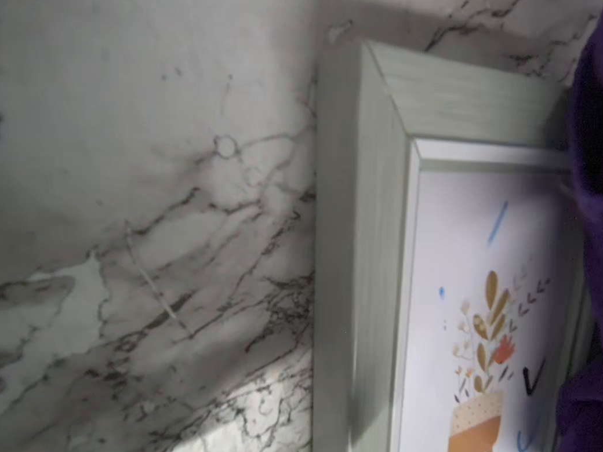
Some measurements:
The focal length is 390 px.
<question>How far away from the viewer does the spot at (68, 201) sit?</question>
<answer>3 in.</answer>
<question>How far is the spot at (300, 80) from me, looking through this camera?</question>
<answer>4 in.</answer>
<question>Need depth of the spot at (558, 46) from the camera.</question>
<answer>5 in.</answer>
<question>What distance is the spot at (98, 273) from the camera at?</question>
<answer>3 in.</answer>
